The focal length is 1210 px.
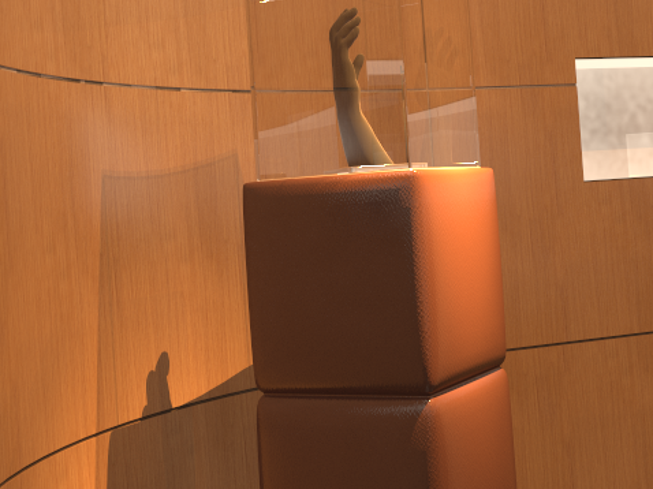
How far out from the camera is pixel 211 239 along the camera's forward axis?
10.9 feet

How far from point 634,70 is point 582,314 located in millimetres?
836

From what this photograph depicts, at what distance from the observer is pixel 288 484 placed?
277 centimetres

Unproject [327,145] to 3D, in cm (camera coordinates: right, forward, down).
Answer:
(0, 272, -22)

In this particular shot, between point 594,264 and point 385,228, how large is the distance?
59.8 inches

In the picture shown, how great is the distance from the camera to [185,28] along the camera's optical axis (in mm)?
3256

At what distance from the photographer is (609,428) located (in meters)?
3.96

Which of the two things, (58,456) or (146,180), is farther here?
(146,180)

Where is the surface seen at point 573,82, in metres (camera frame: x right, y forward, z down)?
(0.81, 3.90, -0.53)

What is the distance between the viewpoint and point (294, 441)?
9.06 feet

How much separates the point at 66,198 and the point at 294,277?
563 millimetres

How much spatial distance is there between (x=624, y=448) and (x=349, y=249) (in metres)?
1.74

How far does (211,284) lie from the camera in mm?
3312

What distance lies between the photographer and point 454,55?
112 inches

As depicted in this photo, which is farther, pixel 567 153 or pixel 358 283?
pixel 567 153

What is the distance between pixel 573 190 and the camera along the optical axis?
390 cm

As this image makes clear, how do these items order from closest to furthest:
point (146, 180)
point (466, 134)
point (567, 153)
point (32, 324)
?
point (32, 324) → point (466, 134) → point (146, 180) → point (567, 153)

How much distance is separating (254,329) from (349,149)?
1.54ft

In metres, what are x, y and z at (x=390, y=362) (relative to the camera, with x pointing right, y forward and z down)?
(0.14, 2.63, 0.25)

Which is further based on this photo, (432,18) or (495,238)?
(495,238)

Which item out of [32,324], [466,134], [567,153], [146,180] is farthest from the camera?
[567,153]

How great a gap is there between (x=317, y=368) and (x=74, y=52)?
94 centimetres

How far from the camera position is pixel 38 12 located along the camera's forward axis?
273cm
